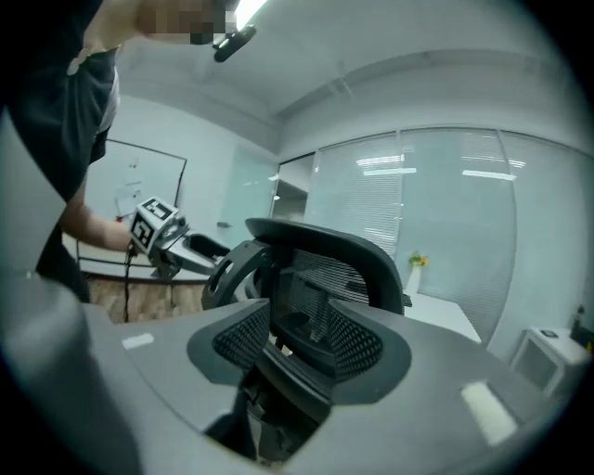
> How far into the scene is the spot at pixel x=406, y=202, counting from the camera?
about 104.8 cm
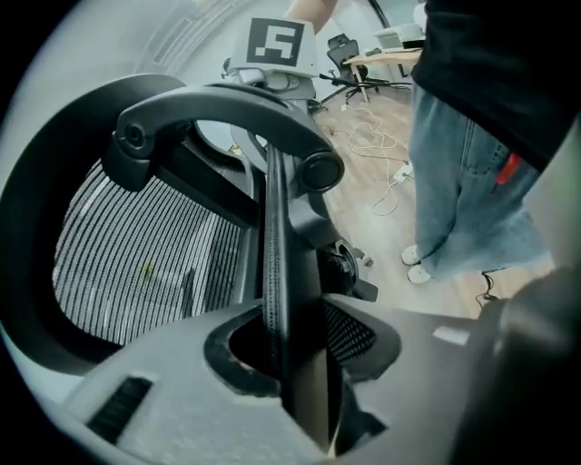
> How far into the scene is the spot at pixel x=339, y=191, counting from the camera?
about 129.2 cm
